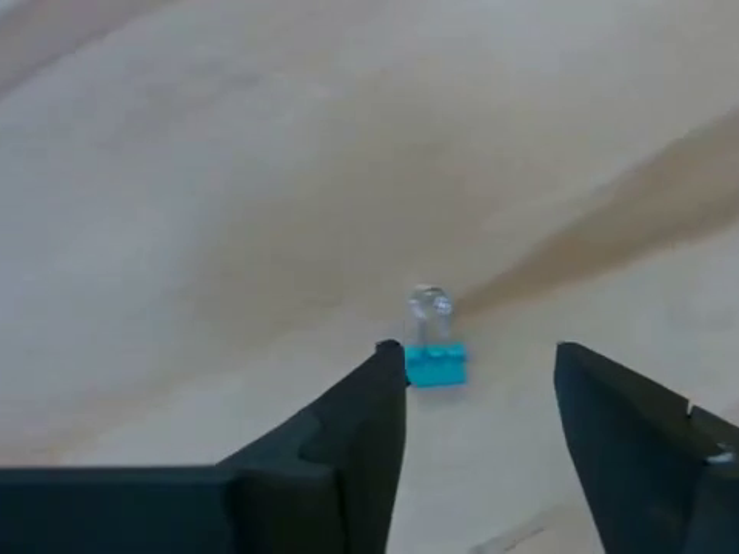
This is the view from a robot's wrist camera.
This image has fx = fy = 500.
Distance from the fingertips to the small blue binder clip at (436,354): 3 cm.
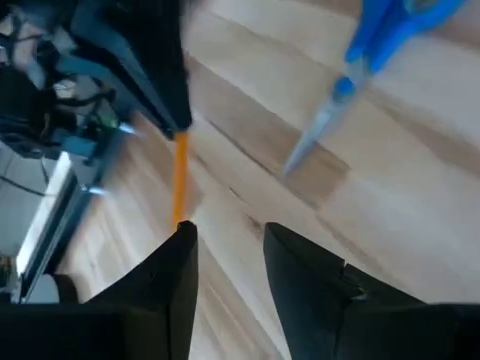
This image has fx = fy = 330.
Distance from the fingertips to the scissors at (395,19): 19 cm.
